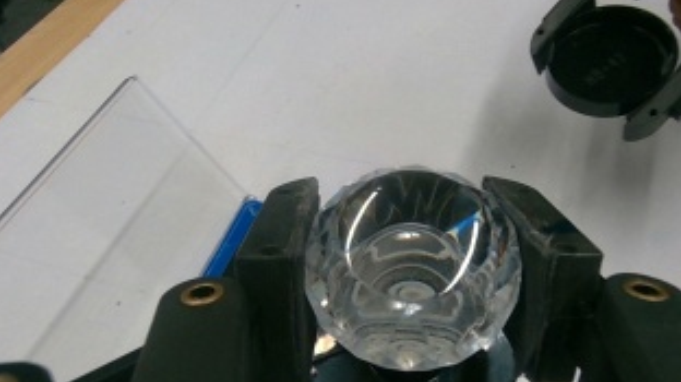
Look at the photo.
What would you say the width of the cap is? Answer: Probably around 2.1in.
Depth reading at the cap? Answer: The cap sits about 8.4in away.
